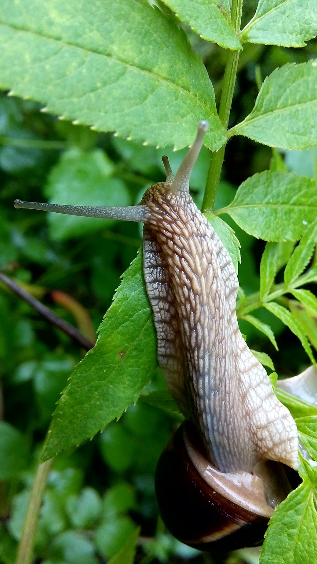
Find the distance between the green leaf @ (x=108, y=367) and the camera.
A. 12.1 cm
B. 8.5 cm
A
